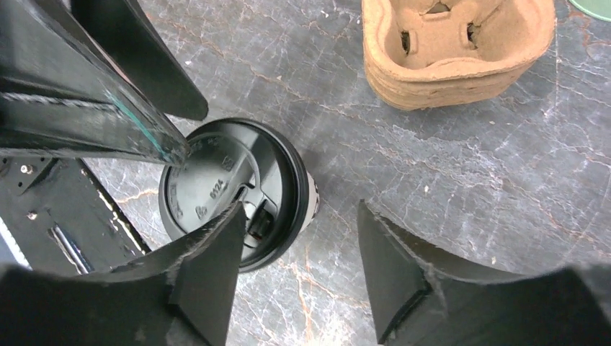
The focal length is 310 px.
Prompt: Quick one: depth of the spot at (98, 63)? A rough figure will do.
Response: 121 mm

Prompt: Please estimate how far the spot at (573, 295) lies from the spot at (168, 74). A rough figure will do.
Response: 200 mm

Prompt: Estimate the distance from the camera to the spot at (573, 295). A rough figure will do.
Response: 34 mm

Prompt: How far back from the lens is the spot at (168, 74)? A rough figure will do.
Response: 184 mm

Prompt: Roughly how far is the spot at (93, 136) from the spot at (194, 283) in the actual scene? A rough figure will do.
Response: 95 mm

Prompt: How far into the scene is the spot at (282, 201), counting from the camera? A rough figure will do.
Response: 161 mm

